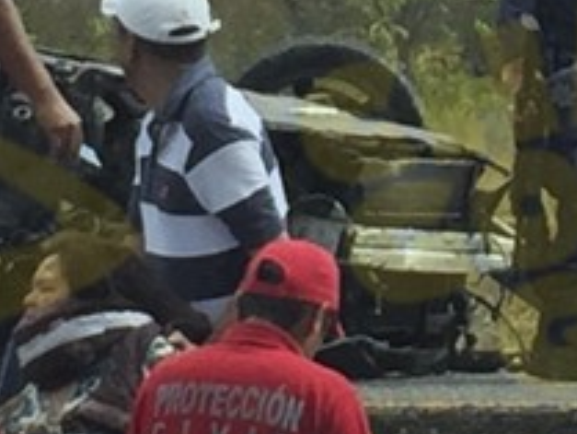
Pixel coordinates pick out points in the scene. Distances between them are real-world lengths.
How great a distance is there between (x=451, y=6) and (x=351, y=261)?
945 inches

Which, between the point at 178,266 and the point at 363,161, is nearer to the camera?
the point at 178,266

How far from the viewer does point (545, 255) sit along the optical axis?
8371mm

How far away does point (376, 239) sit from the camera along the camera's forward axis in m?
8.64

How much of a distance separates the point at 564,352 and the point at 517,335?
1095 millimetres

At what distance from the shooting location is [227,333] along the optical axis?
516 centimetres

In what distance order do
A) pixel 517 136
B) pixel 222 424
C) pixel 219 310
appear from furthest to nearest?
pixel 517 136 → pixel 219 310 → pixel 222 424

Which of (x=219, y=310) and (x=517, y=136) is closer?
(x=219, y=310)

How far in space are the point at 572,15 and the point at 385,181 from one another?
880 mm

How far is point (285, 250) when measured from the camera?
5.21 m

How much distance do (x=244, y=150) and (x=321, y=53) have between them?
376 centimetres

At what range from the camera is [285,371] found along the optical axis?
16.5 ft

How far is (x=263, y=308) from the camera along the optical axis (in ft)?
16.8

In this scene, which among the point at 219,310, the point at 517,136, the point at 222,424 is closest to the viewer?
the point at 222,424

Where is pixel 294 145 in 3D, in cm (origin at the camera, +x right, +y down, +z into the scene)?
(2, -23, 869)

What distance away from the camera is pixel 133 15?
6.04 metres

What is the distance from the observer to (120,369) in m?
5.87

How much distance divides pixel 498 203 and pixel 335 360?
1012mm

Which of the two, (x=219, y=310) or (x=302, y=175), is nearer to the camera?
(x=219, y=310)

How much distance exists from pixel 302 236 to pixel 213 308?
8.10ft

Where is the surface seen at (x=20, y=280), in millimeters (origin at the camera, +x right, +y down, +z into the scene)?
(-807, 191, 8185)

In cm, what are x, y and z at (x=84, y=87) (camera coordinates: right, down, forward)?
(-62, -40, 830)

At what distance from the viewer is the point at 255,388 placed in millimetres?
5024
